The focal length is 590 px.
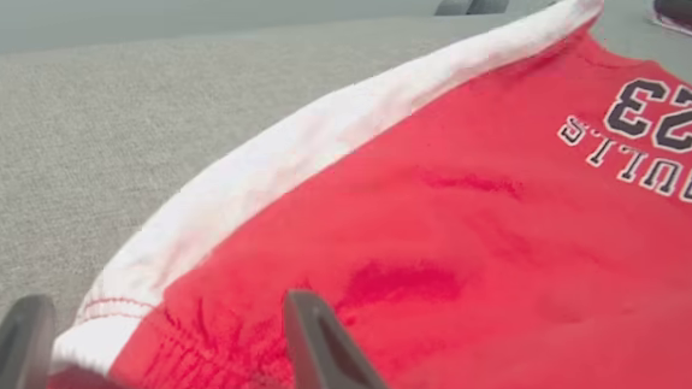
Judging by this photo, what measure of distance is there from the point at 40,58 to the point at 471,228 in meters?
0.19

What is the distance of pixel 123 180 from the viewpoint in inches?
7.45

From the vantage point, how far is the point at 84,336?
111mm

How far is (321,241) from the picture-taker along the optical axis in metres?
0.16

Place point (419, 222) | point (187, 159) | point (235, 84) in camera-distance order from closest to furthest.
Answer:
point (419, 222), point (187, 159), point (235, 84)

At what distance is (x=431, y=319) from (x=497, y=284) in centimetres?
3.0

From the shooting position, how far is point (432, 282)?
0.551 feet

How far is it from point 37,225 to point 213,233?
5.8 centimetres

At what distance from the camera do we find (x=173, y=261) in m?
0.14

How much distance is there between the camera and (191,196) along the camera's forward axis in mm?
157

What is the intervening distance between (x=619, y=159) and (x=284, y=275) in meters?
0.17

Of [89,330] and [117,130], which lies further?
[117,130]

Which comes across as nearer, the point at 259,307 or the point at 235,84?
the point at 259,307

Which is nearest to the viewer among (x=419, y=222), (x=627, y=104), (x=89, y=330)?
(x=89, y=330)

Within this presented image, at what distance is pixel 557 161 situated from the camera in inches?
9.82

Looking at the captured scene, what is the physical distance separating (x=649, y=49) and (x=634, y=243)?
0.25 metres

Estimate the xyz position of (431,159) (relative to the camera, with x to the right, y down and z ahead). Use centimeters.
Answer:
(2.7, -1.1, 21.5)

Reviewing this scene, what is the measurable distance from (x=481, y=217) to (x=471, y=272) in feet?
0.09

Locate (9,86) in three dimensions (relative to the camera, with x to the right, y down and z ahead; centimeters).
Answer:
(-13.4, -4.6, 22.0)

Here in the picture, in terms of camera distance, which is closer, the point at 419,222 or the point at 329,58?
the point at 419,222

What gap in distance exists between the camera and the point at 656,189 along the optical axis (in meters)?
0.25

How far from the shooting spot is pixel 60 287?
14.8 cm

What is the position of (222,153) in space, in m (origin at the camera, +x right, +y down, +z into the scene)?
(-0.044, -0.015, 0.214)
